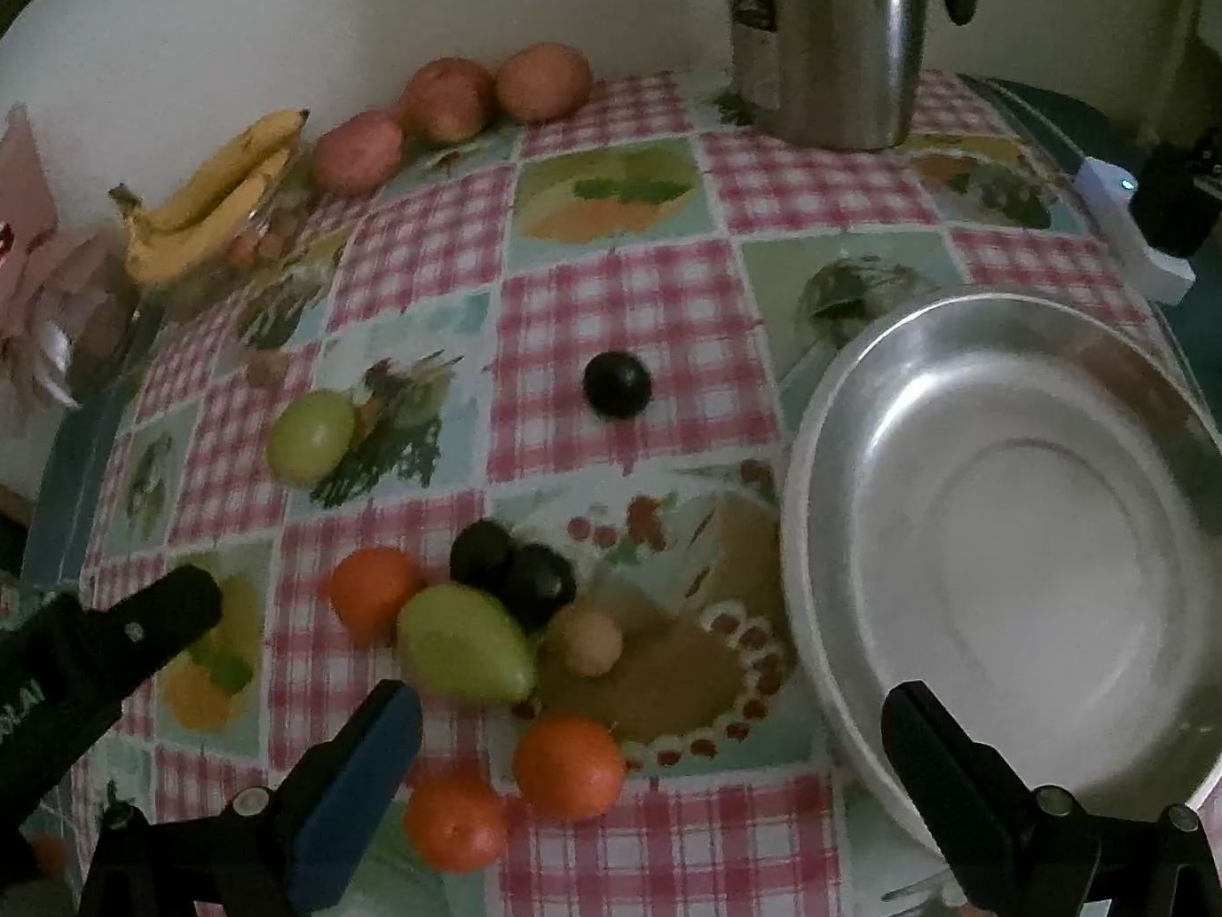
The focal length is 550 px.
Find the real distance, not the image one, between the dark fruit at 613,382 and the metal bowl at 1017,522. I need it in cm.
17.2 centimetres.
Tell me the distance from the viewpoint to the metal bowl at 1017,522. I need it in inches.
7.2 inches.
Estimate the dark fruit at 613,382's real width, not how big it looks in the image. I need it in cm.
2.7 centimetres.
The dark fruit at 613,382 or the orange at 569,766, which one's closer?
The orange.
